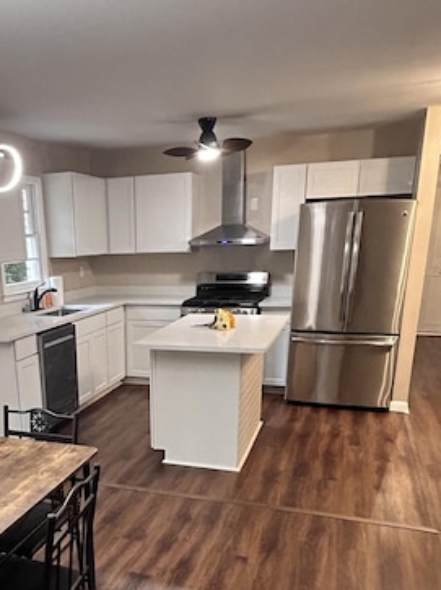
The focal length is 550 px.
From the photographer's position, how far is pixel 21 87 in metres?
3.64

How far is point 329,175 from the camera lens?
19.3 feet

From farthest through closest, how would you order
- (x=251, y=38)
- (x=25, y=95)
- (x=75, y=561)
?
(x=25, y=95), (x=251, y=38), (x=75, y=561)

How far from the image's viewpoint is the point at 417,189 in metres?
5.33

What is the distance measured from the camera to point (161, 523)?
9.86 ft

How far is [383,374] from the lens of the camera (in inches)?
208

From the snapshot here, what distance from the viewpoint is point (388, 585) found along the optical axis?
2.55m

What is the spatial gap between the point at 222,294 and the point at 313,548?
3.63m

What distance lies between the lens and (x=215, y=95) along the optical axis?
4233 mm

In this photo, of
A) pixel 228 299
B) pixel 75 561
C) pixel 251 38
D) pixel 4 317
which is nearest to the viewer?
pixel 75 561

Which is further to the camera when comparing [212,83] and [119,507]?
[212,83]

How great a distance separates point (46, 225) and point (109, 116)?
4.88 feet

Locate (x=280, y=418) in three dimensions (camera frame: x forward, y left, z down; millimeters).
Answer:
(5103, -526, 1162)

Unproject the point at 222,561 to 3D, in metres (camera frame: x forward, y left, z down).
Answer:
(2.66, -0.02, 1.37)

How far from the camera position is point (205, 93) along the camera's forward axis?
4.17 m

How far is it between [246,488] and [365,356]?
2169 millimetres

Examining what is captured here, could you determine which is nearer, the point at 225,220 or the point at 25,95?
the point at 25,95

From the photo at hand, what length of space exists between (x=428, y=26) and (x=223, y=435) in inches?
96.3

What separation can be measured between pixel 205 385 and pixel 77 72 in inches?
80.0

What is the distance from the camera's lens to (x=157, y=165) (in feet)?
21.8

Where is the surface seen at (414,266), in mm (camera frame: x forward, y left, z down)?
(5218, -1567, -142)

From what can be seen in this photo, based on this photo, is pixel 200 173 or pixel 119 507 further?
pixel 200 173

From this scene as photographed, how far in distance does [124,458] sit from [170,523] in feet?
3.51
